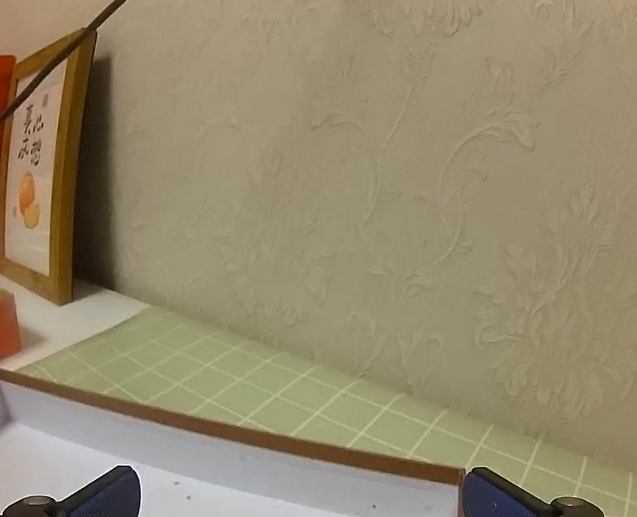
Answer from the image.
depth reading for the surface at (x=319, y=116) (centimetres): 41
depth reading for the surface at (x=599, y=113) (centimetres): 29
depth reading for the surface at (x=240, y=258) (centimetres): 49
